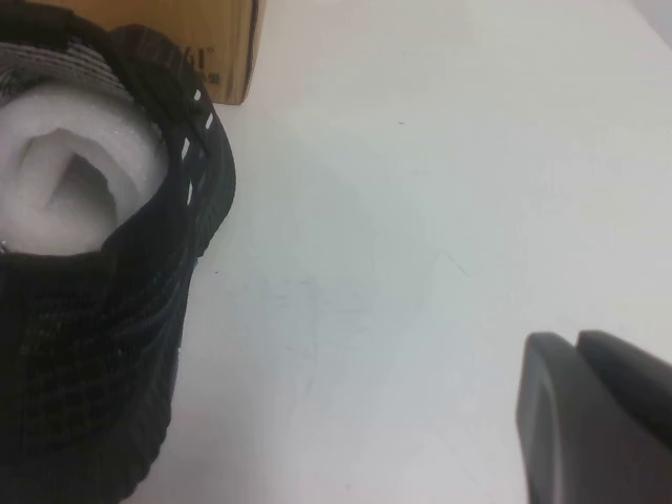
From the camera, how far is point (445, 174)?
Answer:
Maybe 37.4 centimetres.
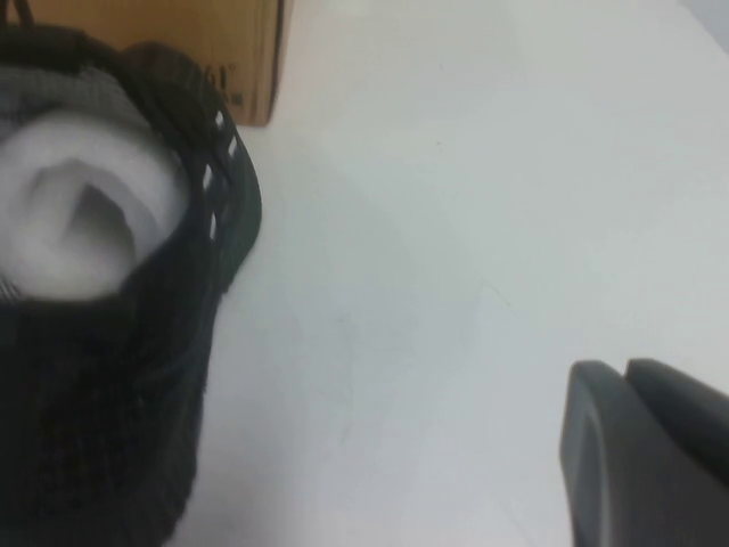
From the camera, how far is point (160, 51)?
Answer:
Maybe 32.9 centimetres.
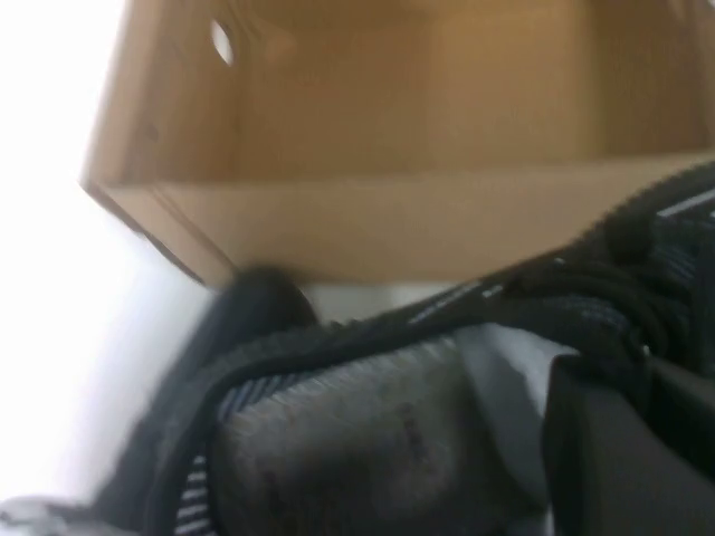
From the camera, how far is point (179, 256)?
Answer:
Maybe 41.8 centimetres.
